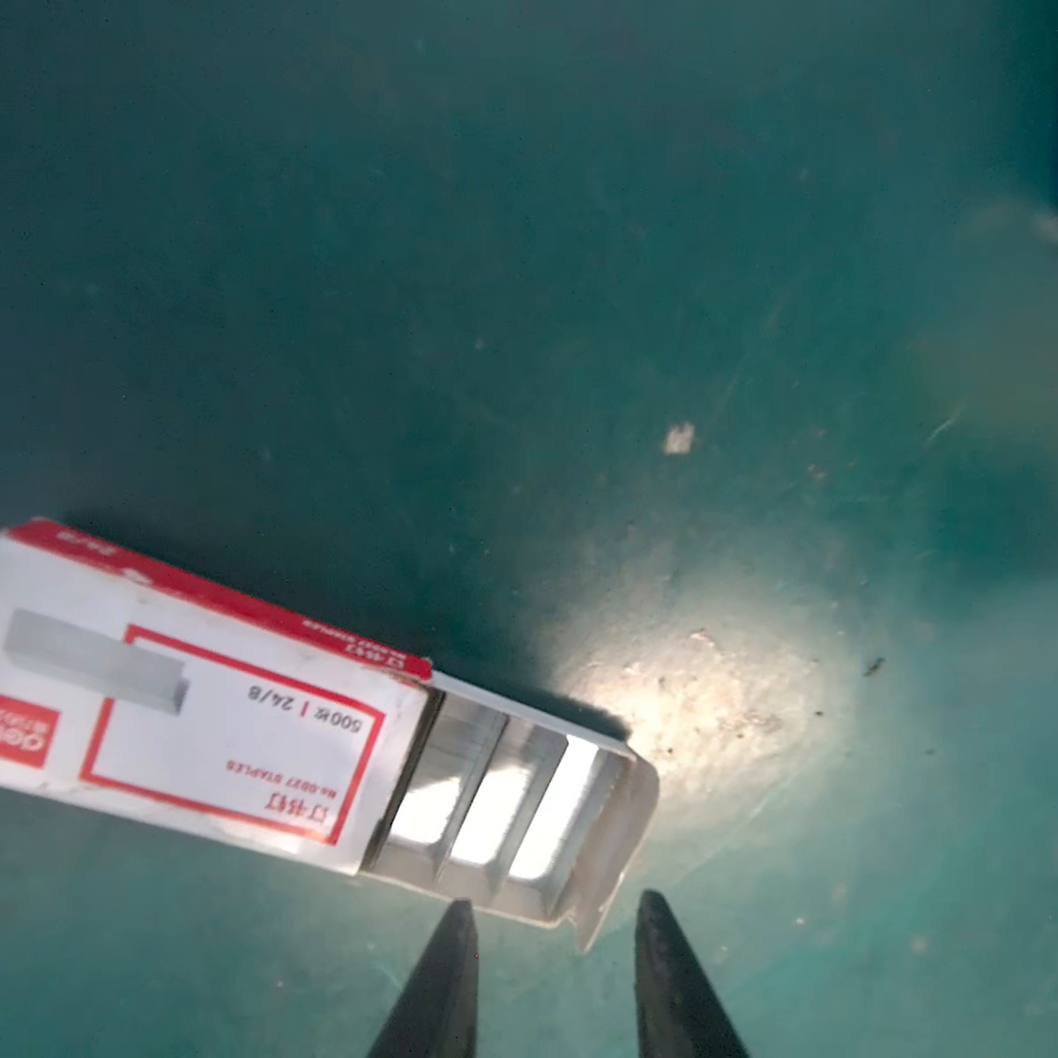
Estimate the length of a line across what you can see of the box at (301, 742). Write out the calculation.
Physical span ≈ 4.1 cm
Endpoints: (270, 855), (333, 628)
Span in the image = √((333 − 270)² + (855 − 628)²) = 236 px
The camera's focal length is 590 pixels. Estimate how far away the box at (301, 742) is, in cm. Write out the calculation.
Depth = focal length × physical span / span in the image = 590 × 4.1 / 236 = 10.2 cm
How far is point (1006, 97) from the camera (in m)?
0.11
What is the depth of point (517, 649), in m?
0.12
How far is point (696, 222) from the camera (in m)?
0.11
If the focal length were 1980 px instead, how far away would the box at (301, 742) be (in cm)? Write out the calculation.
Depth = focal length × physical span / span in the image = 1980 × 4.1 / 236 = 34.4 cm
